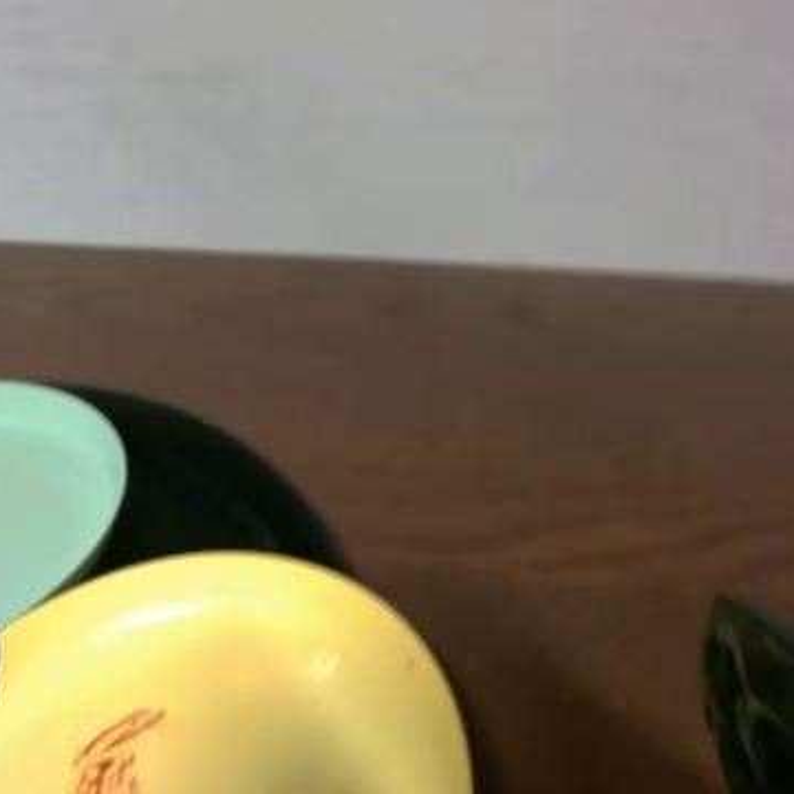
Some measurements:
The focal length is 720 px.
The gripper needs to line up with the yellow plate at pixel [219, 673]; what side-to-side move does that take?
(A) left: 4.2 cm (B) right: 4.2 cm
(A)
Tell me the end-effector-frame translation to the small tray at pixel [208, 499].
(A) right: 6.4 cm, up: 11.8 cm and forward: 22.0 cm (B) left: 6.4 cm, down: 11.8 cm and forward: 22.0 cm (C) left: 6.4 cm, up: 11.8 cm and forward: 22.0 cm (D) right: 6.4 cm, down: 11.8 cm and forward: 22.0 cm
(B)
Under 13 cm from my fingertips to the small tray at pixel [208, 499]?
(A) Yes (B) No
(B)
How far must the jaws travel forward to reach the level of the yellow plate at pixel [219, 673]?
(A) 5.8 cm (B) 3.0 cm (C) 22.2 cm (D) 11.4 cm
(D)
